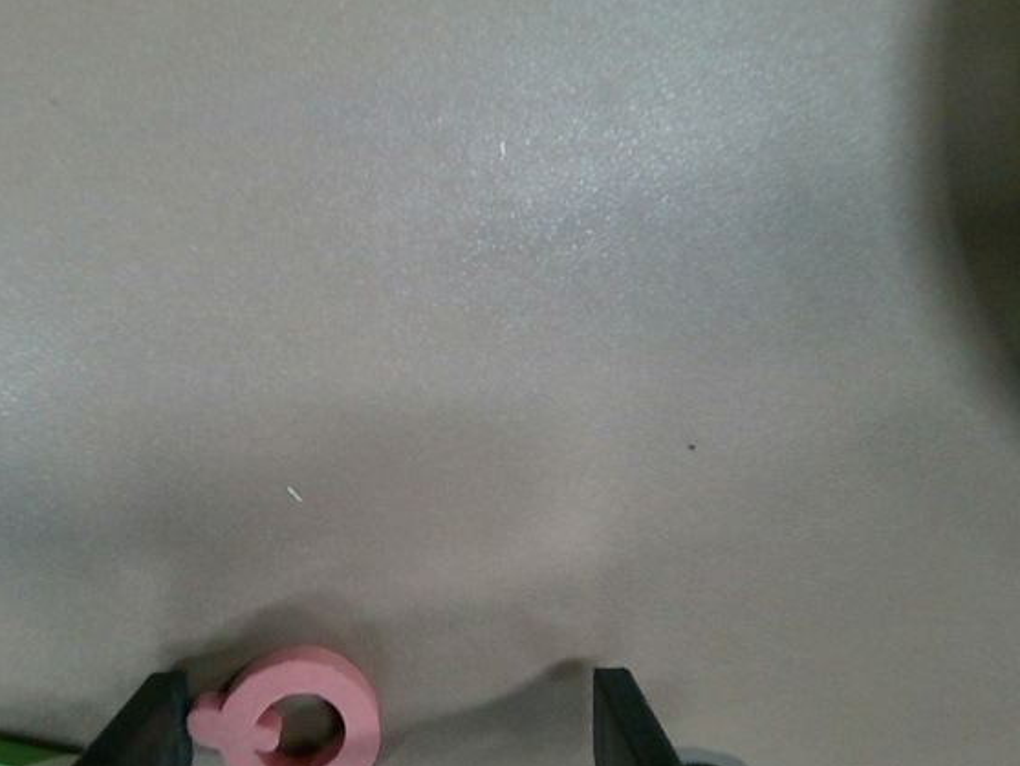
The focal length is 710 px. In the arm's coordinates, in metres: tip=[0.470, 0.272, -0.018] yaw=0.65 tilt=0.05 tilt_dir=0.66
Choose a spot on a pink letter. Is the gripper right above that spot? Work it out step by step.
Pink letter: at (297, 726)
Spot straight below the gripper: (391, 684)
Gap right in the picture: about -0.020 m
Gap up in the picture: about -0.003 m
Picture right, in the arm's axes = (cos(yaw), sin(yaw)) = (cos(0.65), sin(0.65)) = (0.796, 0.605)
Picture up, in the arm's axes = (-sin(yaw), cos(yaw)) = (-0.605, 0.796)
Move = gap right * picture right + gap up * picture up = -0.020 * (0.796, 0.605) + (-0.003) * (-0.605, 0.796) = (-0.014, -0.014) m
Goal = tip + move = (0.470, 0.272) + (-0.014, -0.014) = (0.456, 0.258) m
Distance to move = sqrt((-0.014)^2 + (-0.014)^2) = 0.01980 m
Lined up (within 0.02 m)? 0.01980 < 0.02, so yes
